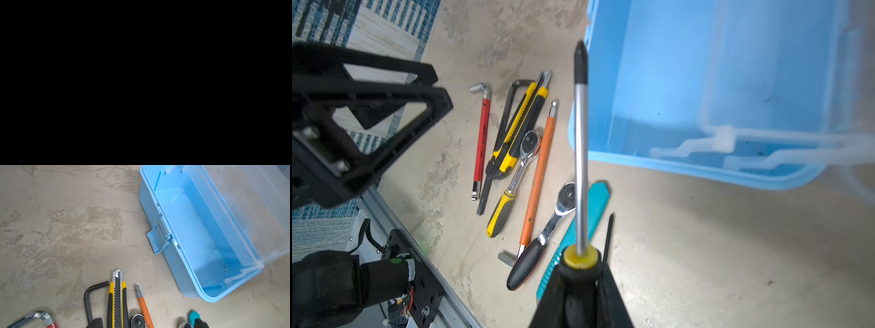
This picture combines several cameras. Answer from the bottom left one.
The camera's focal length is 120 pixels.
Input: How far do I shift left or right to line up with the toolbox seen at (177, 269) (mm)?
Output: right by 59 mm
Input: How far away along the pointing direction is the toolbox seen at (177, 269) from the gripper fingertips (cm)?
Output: 13.0 cm
